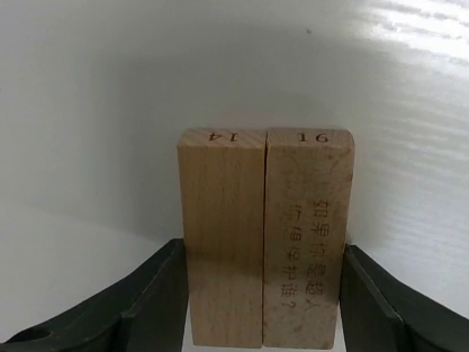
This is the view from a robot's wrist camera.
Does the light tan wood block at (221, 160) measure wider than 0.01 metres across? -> Yes.
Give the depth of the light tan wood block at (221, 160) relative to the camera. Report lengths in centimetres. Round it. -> 12 centimetres.
